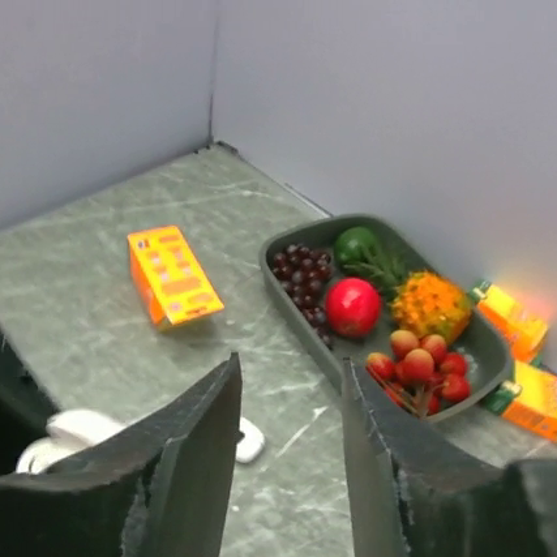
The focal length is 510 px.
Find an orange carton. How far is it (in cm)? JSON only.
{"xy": [176, 292], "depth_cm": 64.4}
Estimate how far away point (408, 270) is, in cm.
79.0
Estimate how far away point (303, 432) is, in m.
0.633
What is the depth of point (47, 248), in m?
0.735
